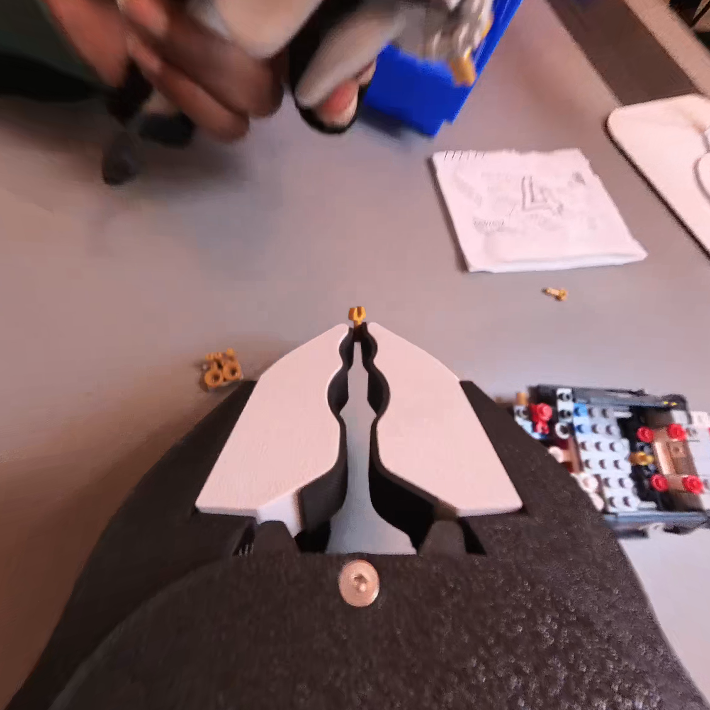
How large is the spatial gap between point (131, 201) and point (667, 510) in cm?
31.8

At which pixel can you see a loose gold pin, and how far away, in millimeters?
(555, 293), 213 millimeters

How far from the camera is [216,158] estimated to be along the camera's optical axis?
0.662 ft

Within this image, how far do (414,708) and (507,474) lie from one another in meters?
0.043

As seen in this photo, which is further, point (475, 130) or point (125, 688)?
point (475, 130)

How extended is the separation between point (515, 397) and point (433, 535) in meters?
0.136

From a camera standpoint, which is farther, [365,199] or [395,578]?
[365,199]

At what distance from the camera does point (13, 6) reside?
0.440 ft

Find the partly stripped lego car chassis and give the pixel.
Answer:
[633, 450]

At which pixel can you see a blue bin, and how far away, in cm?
(426, 84), 20.0 cm

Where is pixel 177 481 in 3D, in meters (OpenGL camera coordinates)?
(-0.036, -0.026, -0.069)

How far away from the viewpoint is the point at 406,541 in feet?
0.498

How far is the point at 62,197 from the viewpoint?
17.5 centimetres

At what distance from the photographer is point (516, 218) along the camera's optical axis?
22.3 cm

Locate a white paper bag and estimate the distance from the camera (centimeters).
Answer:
[534,209], 22.7 centimeters

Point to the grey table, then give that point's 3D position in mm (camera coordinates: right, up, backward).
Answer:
(262, 252), at (-51, 58, -186)

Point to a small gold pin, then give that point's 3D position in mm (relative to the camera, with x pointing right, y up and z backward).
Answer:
(356, 314), at (1, 17, -138)

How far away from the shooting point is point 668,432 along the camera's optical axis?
17.0 cm

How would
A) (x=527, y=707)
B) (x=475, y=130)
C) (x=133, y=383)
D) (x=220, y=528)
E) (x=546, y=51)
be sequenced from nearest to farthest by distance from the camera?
(x=527, y=707), (x=220, y=528), (x=133, y=383), (x=475, y=130), (x=546, y=51)

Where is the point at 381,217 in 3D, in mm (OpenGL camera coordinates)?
(17, 88, -210)

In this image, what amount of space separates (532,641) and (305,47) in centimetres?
17.6

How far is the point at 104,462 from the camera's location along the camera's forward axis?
14.0 centimetres

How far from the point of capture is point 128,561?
57 millimetres
